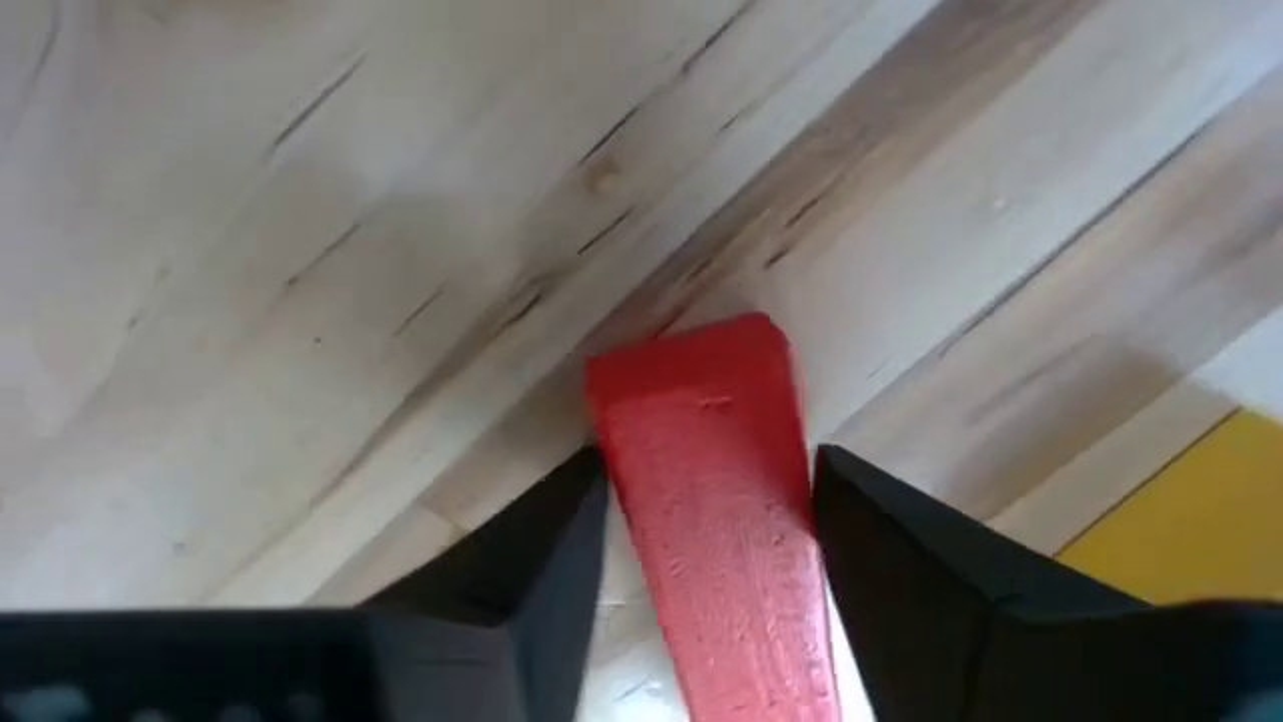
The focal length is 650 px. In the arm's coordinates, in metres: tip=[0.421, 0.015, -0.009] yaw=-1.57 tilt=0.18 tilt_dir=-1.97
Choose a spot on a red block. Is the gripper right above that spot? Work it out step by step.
Red block: at (700, 462)
Going straight down, the gripper lands at: (718, 475)
Error right in the picture ≈ -0.007 m
Error up in the picture ≈ 0.012 m
Picture right, in the arm's axes = (cos(yaw), sin(yaw)) = (cos(-1.57), sin(-1.57)) = (0.001, -1.000)
Picture up, in the arm's axes = (-sin(yaw), cos(yaw)) = (1.000, 0.001)
Move = error right × picture right + error up × picture up = -0.007 × (0.001, -1.000) + 0.012 × (1.000, 0.001) = (0.012, 0.007) m
New position = tip + move = (0.421, 0.015) + (0.012, 0.007) = (0.433, 0.022) m
Length of the move = √(0.012² + 0.007²) = 0.014 m
Lined up (within 0.02 m)? 0.014 < 0.02, so yes
